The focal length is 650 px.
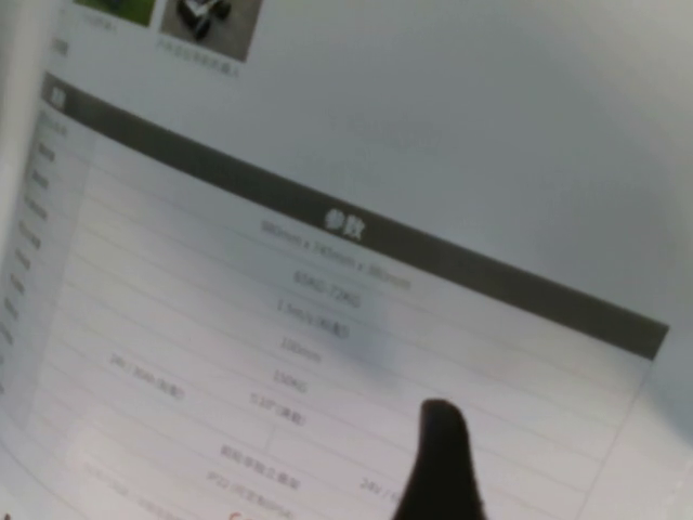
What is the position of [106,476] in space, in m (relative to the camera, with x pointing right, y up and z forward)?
(-0.068, -0.058, 0.191)

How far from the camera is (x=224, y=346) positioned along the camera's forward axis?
173mm

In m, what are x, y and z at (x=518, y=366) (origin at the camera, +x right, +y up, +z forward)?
(0.042, -0.021, 0.153)

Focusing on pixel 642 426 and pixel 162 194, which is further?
pixel 162 194

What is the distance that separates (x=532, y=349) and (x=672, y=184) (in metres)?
0.047

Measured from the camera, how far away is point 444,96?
0.153 meters

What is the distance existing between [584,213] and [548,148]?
1.7cm

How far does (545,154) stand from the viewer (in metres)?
0.147

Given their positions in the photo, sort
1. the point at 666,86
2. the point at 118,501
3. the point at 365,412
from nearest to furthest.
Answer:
1. the point at 666,86
2. the point at 365,412
3. the point at 118,501

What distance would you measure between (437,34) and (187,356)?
105mm

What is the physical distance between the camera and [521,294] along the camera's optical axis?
15.0 centimetres

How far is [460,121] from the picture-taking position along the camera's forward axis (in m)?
0.153

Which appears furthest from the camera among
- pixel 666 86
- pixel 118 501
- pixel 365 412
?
pixel 118 501

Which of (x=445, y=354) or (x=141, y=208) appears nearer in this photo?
(x=445, y=354)

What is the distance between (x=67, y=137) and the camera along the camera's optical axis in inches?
7.70

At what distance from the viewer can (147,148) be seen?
18.3cm

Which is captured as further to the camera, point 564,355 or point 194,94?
point 194,94

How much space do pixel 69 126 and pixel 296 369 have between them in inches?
4.00

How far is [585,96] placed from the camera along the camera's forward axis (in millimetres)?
144

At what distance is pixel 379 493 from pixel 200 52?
12.4 centimetres

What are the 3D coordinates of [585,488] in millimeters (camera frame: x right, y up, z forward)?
(56, -48, 151)

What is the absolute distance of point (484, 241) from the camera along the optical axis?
0.495 feet

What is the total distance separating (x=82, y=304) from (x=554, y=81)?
142mm
